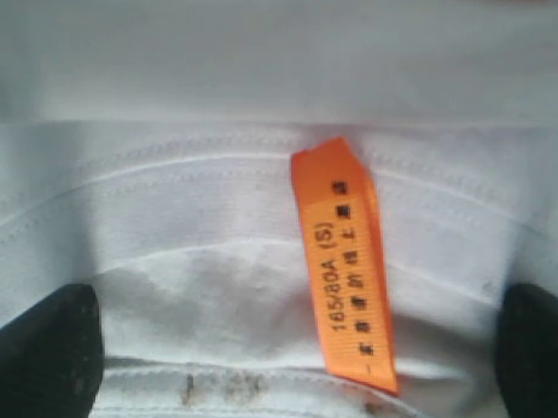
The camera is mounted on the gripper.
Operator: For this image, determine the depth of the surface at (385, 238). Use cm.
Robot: 11.3cm
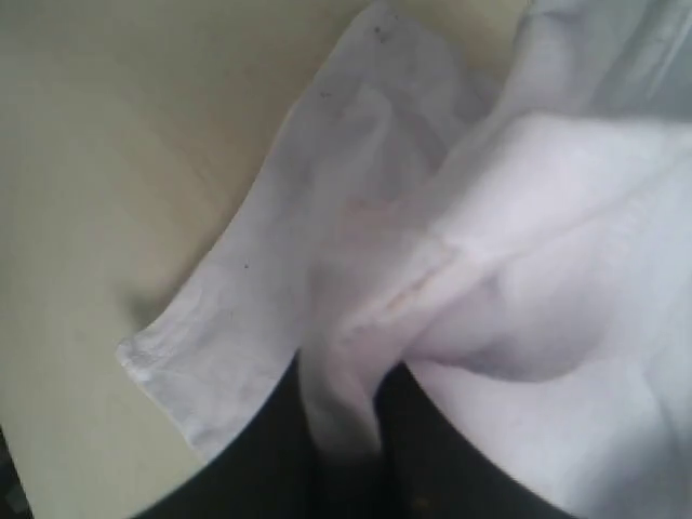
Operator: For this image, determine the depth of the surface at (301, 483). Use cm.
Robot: 7.1cm
